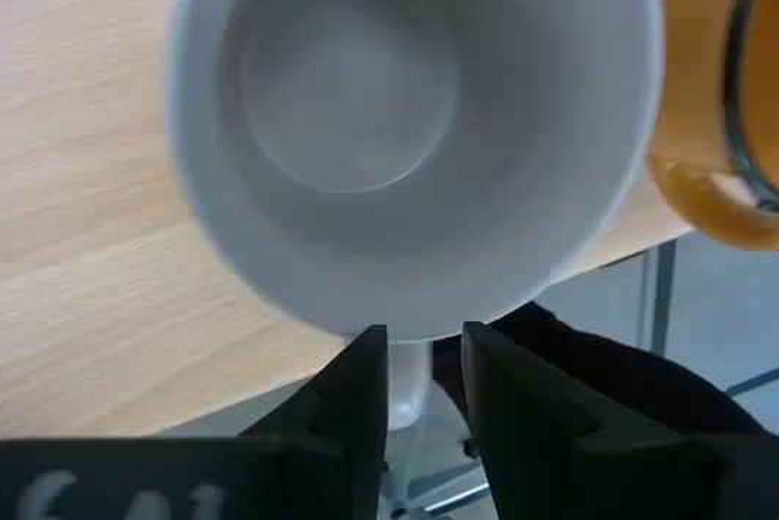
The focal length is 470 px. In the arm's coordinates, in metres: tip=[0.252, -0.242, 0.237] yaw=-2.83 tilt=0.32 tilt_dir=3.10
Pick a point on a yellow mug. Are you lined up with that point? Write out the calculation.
Yellow mug: pixel (746, 146)
Spot straight below the gripper: (415, 331)
Offset right in the picture ≈ 0.083 m
Offset up in the picture ≈ 0.039 m
Picture right, in the arm's axes = (cos(yaw), sin(yaw)) = (cos(-2.83), sin(-2.83)) = (-0.952, -0.307)
Picture up, in the arm's axes = (-sin(yaw), cos(yaw)) = (0.307, -0.952)
Move = offset right × picture right + offset up × picture up = 0.083 × (-0.952, -0.307) + 0.039 × (0.307, -0.952) = (-0.067, -0.063) m
New position = tip + move = (0.252, -0.242) + (-0.067, -0.063) = (0.185, -0.305) m
Length of the move = √((-0.067)² + (-0.063)²) = 0.092 m
Lined up (within 0.02 m)? 0.092 ≥ 0.02, so no
